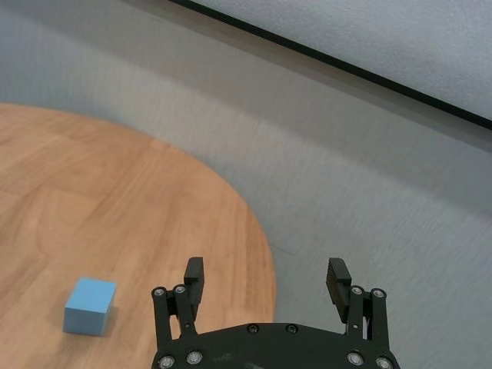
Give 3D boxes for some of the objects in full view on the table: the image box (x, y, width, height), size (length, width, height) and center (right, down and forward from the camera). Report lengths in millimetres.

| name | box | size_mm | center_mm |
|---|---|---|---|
| blue block | [63, 278, 53, 57] | [31, 28, 31] | [-127, 102, 246] |

